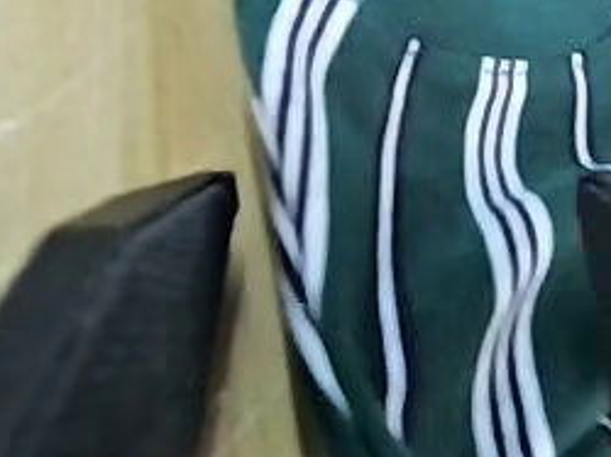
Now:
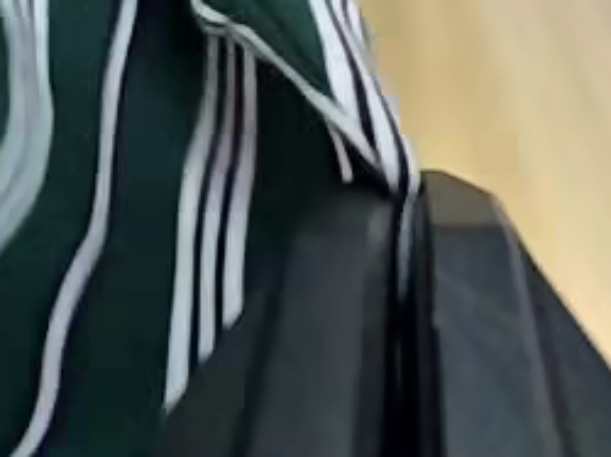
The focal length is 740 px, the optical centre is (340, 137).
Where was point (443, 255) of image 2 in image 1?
on the gripper
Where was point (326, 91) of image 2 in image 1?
moved
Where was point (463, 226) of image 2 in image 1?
on the gripper
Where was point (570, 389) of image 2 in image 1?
on the gripper
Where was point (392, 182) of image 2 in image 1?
on the gripper
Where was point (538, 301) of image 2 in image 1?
on the gripper
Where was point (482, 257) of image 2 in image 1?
on the gripper
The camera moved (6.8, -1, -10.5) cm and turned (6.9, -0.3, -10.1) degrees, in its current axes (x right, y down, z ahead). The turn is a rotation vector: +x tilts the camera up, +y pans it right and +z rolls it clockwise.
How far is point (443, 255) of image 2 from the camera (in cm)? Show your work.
In image 1: it moves with the camera, so can't triangulate
Estimated depth ~ 7.1 cm
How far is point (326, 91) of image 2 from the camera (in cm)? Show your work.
In image 1: it moved, so can't triangulate
Estimated depth ~ 9.8 cm
